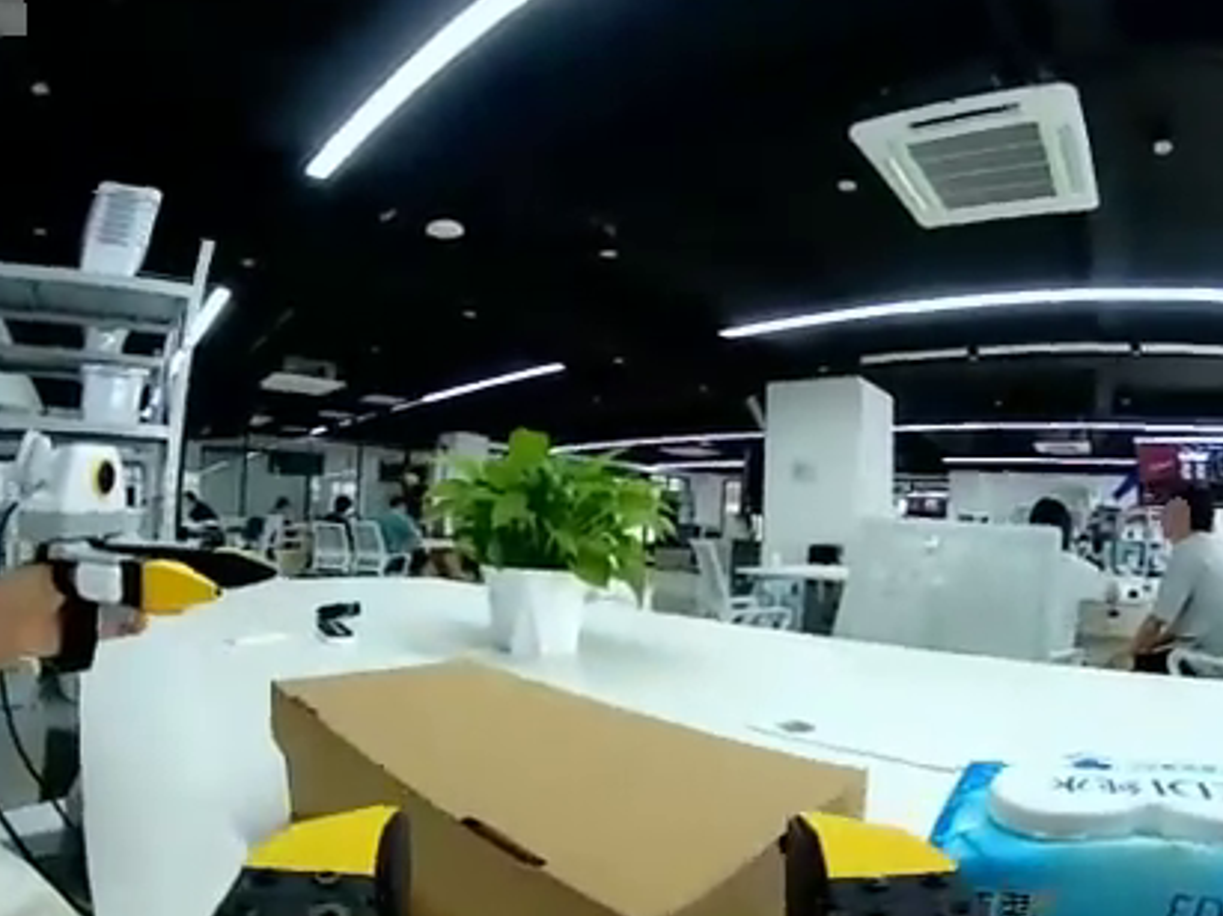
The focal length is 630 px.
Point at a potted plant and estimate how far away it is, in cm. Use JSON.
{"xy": [557, 524], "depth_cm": 88.0}
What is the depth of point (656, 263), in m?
3.495
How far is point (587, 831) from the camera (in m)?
0.191
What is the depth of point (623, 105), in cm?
212.7
